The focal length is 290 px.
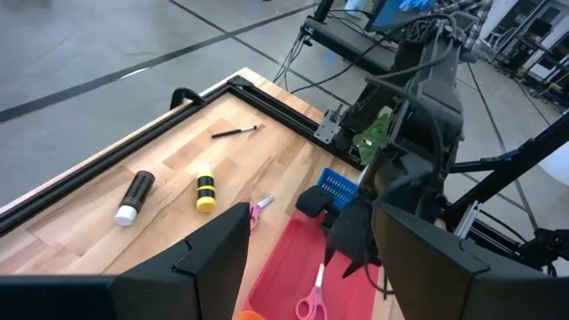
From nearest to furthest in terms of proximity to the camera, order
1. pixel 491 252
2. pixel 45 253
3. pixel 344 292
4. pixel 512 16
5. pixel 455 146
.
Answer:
pixel 491 252 → pixel 455 146 → pixel 45 253 → pixel 344 292 → pixel 512 16

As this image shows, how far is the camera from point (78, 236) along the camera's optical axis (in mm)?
429

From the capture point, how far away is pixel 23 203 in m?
0.42

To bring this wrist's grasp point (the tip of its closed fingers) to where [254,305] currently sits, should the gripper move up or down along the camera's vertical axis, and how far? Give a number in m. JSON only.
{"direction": "down", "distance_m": 0.206}

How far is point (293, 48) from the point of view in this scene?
1384mm

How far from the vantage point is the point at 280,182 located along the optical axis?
666 mm

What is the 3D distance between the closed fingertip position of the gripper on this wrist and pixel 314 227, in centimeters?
51.6

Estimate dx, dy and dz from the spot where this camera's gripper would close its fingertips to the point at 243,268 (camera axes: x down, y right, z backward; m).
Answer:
(0.015, -0.024, 0.016)

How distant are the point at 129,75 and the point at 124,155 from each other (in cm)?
187.8

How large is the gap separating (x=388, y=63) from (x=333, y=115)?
38.8 cm

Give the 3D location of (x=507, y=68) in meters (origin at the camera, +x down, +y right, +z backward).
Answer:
(-1.779, 4.171, -5.389)

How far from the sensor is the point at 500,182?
694 millimetres

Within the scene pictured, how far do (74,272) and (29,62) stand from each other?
2.12 meters

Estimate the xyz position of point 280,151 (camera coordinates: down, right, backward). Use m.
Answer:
(-0.029, -0.016, -0.744)

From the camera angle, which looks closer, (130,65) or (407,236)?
(407,236)

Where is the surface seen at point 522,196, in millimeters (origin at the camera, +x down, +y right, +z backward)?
(348, 2472, -2989)

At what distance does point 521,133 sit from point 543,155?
179.12 inches

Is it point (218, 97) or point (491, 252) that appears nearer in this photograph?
point (491, 252)

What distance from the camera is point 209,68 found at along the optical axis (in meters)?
2.58

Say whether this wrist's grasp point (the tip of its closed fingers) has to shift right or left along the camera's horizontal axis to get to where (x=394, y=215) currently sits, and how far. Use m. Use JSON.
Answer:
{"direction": "right", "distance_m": 0.024}

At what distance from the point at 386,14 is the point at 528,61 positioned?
5.77m

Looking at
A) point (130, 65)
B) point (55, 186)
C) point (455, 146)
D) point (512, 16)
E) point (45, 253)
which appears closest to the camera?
point (455, 146)

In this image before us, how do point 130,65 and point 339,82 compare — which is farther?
point 339,82

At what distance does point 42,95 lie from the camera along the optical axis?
168.3 centimetres

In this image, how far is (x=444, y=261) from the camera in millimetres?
66

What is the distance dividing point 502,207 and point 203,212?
308.8cm

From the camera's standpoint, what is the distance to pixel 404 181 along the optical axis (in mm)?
275
